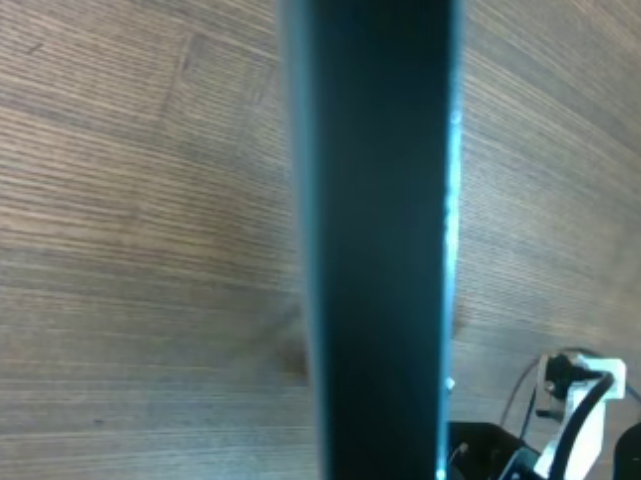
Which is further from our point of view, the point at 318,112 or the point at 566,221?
the point at 566,221

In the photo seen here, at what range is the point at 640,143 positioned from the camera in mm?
462

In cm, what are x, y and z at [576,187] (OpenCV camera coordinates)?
(18.2, -3.8, 44.0)

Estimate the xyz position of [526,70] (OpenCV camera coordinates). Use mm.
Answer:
(124, -102, 378)

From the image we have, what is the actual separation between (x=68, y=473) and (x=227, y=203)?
144 millimetres

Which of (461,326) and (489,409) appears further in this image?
(489,409)

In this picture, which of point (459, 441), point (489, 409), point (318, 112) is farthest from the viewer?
point (489, 409)

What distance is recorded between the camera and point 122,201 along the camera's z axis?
0.281 meters

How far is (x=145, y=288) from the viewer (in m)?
0.298

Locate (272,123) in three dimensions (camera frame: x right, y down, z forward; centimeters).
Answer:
(-2.1, -5.3, 30.5)

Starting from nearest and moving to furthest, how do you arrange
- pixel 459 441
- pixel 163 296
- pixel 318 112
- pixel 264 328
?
pixel 318 112, pixel 163 296, pixel 264 328, pixel 459 441

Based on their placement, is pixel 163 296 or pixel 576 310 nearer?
pixel 163 296

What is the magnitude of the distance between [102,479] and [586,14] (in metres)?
0.379

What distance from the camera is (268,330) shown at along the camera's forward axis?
1.116 feet

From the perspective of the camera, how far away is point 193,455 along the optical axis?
0.340m

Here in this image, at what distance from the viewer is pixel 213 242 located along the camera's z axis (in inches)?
12.13

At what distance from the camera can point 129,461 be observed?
1.054 feet

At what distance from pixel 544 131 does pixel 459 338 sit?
0.480 feet

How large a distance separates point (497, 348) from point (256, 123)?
0.250 metres

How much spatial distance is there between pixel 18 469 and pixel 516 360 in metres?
0.327

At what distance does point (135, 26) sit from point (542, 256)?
0.306 meters

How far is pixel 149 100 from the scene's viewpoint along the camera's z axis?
0.274 metres

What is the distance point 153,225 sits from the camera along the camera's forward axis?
0.291 metres
